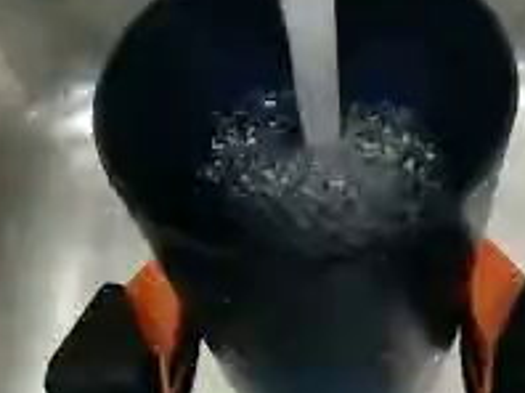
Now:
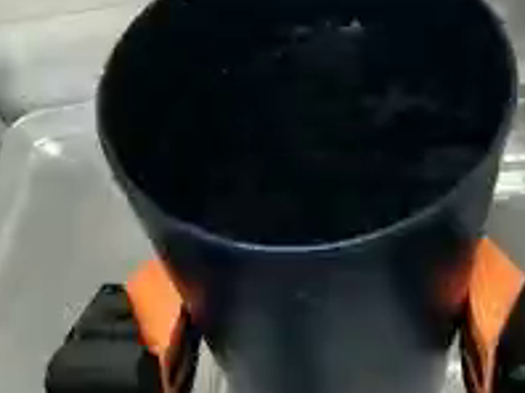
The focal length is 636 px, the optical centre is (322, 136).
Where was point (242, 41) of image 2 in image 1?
moved
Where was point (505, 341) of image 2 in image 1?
on the gripper
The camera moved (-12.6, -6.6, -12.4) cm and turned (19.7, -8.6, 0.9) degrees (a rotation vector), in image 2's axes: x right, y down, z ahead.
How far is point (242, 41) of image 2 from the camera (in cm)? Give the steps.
Same point in image 1: it moved, so can't triangulate
Depth by eye ~ 15.3 cm
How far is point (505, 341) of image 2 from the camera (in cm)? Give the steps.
Same point in image 1: it moves with the camera, so can't triangulate
Depth by eye ~ 14.4 cm
